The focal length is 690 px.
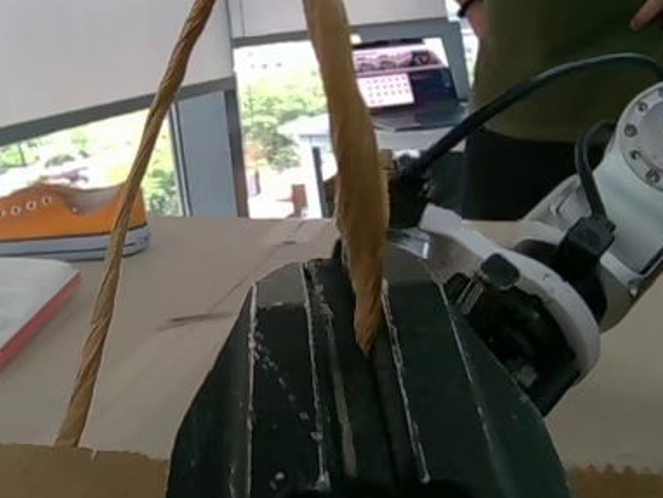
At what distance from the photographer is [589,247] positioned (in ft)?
0.93

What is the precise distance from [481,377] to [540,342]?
0.22 metres

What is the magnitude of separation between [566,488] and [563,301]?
8.49 inches

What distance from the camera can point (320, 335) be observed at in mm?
70

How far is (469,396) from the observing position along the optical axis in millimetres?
63

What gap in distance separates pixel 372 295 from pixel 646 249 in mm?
259

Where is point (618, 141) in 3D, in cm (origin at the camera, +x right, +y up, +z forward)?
(12.8, 4.8, 32.0)

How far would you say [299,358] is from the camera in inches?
2.65

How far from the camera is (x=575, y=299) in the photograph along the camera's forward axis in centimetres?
26.8

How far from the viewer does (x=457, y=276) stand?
0.27m

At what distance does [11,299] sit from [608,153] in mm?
451

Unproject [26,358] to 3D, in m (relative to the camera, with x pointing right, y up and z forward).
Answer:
(-0.229, -0.083, 0.504)

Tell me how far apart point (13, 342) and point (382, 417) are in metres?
0.50

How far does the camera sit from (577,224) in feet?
0.96

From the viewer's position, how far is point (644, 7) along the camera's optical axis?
967 millimetres

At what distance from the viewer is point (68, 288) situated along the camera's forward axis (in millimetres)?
585

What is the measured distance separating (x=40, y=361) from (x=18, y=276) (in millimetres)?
116

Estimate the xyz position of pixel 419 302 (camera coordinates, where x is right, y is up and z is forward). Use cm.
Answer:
(0.9, -0.5, 7.2)

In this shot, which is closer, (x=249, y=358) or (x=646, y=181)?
(x=249, y=358)
